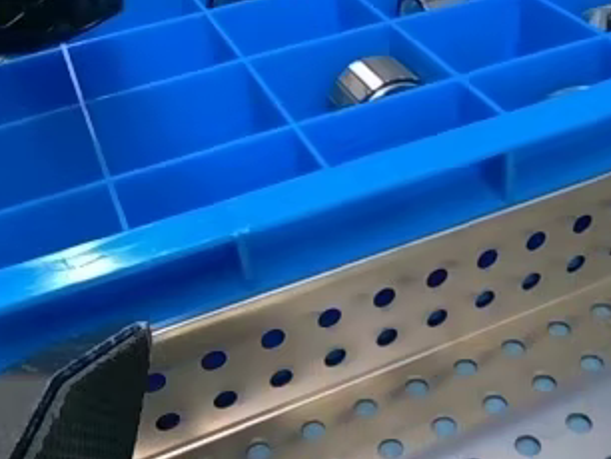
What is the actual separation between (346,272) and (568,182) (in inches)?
2.69

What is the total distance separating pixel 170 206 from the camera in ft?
0.786

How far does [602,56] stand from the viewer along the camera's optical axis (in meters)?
0.271

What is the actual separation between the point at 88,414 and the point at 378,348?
0.136m

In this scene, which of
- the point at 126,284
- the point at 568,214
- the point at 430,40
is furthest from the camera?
the point at 430,40

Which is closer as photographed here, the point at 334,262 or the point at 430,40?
the point at 334,262

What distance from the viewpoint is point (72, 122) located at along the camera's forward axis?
0.268 meters

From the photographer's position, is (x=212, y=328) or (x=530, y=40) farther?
(x=530, y=40)

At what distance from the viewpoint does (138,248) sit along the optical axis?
0.173 metres

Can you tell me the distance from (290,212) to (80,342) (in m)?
0.091

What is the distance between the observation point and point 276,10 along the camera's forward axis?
0.330m

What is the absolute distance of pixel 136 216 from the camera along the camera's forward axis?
237 millimetres

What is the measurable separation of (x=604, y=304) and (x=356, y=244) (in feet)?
0.274

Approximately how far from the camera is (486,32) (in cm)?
31.1

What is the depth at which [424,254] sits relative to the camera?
7.71 inches

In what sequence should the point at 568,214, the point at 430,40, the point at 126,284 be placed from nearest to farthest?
the point at 126,284
the point at 568,214
the point at 430,40

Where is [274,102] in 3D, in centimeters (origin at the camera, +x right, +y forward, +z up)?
(-1.0, 26.0, 4.1)

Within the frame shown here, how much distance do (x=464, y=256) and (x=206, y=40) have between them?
16.7cm

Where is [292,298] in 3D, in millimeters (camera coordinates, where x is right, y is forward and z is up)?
(-3, 187, -17)

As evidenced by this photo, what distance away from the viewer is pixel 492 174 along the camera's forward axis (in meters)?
0.200

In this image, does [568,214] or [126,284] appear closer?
[126,284]

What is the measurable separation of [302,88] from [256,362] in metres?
0.128

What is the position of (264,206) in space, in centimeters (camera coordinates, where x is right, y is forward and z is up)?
(-0.9, 18.2, 0.5)
